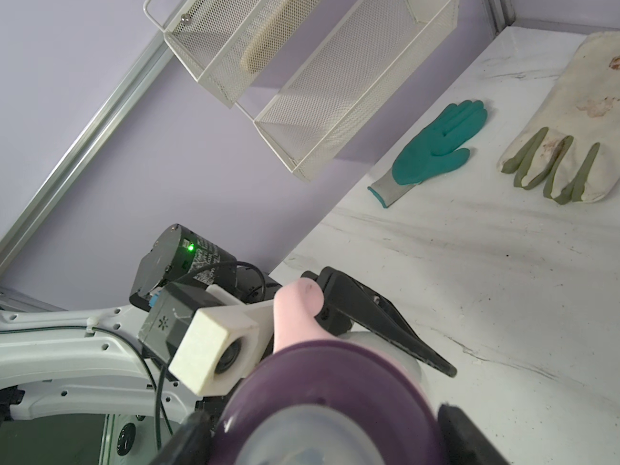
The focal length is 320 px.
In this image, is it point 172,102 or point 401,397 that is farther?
point 172,102

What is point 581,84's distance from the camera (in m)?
0.446

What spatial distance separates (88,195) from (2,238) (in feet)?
0.470

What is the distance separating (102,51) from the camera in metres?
0.474

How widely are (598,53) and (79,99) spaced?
0.755 metres

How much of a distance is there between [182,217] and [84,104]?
0.222 m

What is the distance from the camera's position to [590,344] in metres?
0.314

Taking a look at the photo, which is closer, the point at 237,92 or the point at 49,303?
the point at 237,92

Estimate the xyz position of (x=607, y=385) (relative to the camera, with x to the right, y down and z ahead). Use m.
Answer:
(0.287, 0.138, 0.292)

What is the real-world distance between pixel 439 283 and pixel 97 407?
0.455m

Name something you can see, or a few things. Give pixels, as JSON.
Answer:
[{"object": "purple collar", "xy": [317, 376]}]

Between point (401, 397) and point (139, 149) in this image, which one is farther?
point (139, 149)

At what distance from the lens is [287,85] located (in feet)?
1.821

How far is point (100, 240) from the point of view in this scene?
61.0 cm

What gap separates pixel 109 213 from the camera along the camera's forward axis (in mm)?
588

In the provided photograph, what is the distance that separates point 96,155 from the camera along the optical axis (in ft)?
1.746

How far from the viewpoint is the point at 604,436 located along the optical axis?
0.277 m

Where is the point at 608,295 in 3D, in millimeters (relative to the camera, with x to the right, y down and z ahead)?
(315, 63, 324)
